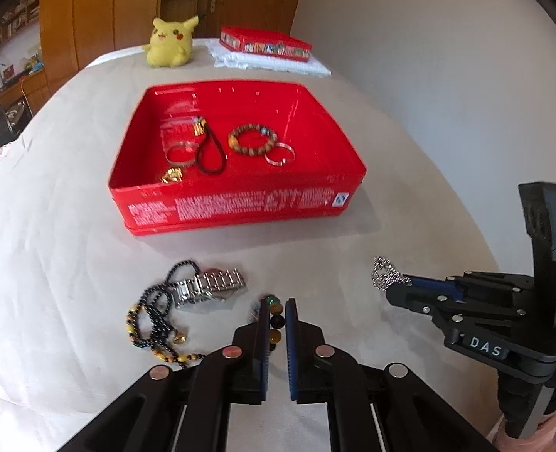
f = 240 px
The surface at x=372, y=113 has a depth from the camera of 51.7 cm.
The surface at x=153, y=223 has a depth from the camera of 20.2 cm.
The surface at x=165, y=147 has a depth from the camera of 29.1 cm.
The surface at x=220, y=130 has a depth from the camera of 33.3 cm.
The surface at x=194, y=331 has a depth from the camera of 17.3 cm.
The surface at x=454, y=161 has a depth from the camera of 83.3 cm.
